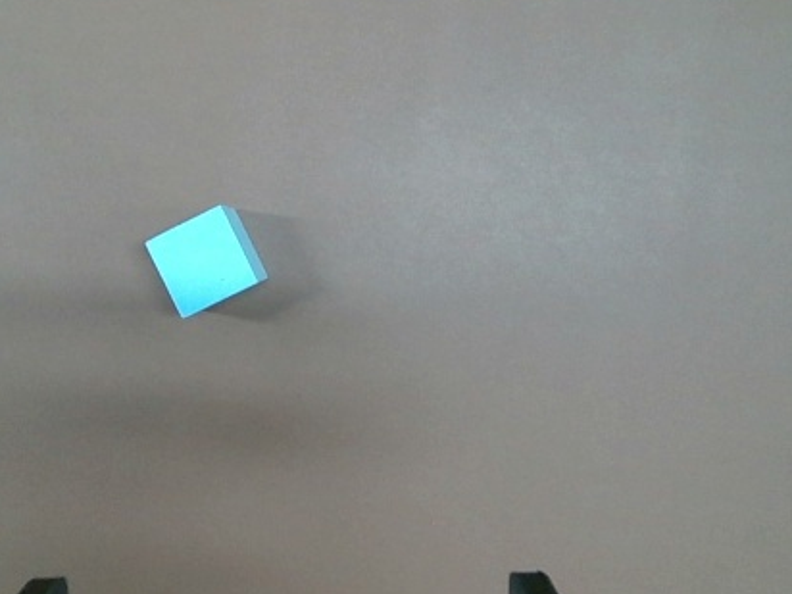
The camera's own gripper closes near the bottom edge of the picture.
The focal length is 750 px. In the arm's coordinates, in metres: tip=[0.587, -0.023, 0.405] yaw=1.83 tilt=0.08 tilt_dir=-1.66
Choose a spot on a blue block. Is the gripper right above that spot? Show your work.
Blue block: pixel (206, 260)
Going straight down, the gripper lands at: (360, 342)
Gap right in the image ~ -0.102 m
Gap up in the image ~ 0.065 m
Image right, in the arm's axes = (cos(yaw), sin(yaw)) = (cos(1.83), sin(1.83)) = (-0.256, 0.967)
Image up, in the arm's axes = (-sin(yaw), cos(yaw)) = (-0.967, -0.256)
Move = gap right * image right + gap up * image up = -0.102 * (-0.256, 0.967) + 0.065 * (-0.967, -0.256) = (-0.037, -0.115) m
Goal = tip + move = (0.587, -0.023) + (-0.037, -0.115) = (0.550, -0.138) m
Length of the move = sqrt((-0.037)**2 + (-0.115)**2) = 0.121 m
Lined up (within 0.02 m)? 0.121 >= 0.02, so no
